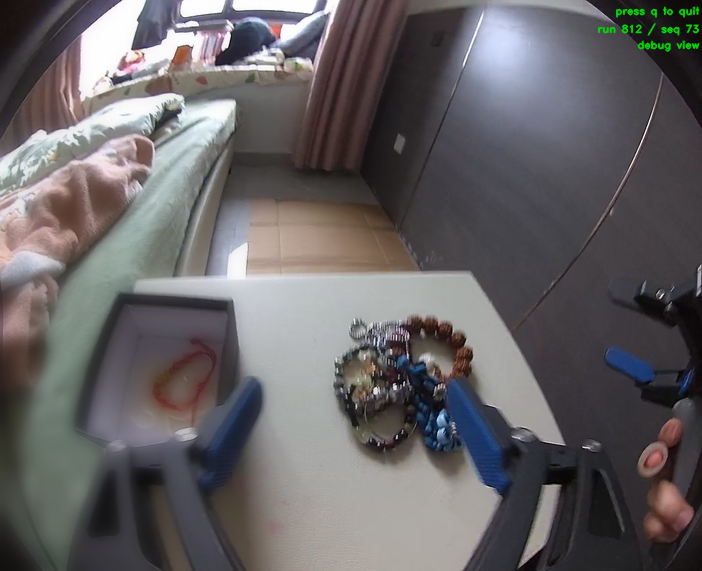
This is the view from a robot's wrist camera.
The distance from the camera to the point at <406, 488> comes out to 0.174 m.
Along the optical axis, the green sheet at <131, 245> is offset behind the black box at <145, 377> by 0.094 m.
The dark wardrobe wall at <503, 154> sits 0.623 m from the camera.
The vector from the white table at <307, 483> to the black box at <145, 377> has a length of 0.156 m.
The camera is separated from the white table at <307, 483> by 0.163 m.
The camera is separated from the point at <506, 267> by 0.684 m.
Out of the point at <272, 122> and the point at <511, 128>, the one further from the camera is the point at <272, 122>.
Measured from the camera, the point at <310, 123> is 1.225 m away.
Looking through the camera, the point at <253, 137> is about 1.322 m away.
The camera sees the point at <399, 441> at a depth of 0.195 m.
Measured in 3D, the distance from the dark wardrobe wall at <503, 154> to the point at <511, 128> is 0.090 m.
